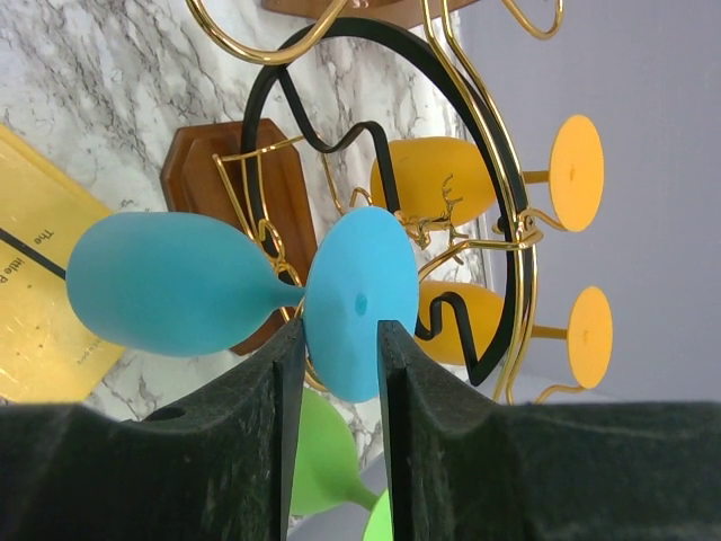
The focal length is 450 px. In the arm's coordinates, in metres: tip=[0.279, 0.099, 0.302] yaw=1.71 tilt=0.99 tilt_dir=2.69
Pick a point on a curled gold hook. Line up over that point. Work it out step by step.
Curled gold hook: pixel (282, 56)
Spot straight below the gripper: (320, 320)
Error right in the image ≈ -0.002 m
Error up in the image ≈ 0.094 m
Image right, in the arm's axes = (cos(yaw), sin(yaw)) = (cos(1.71), sin(1.71)) = (-0.139, 0.990)
Image up, in the arm's axes = (-sin(yaw), cos(yaw)) = (-0.990, -0.139)
Move = error right × image right + error up × image up = -0.002 × (-0.139, 0.990) + 0.094 × (-0.990, -0.139) = (-0.093, -0.015) m
Goal = tip + move = (0.279, 0.099) + (-0.093, -0.015) = (0.186, 0.084) m
Distance to move = √((-0.093)² + (-0.015)²) = 0.094 m
Already lined up (within 0.02 m)? 0.094 ≥ 0.02, so no
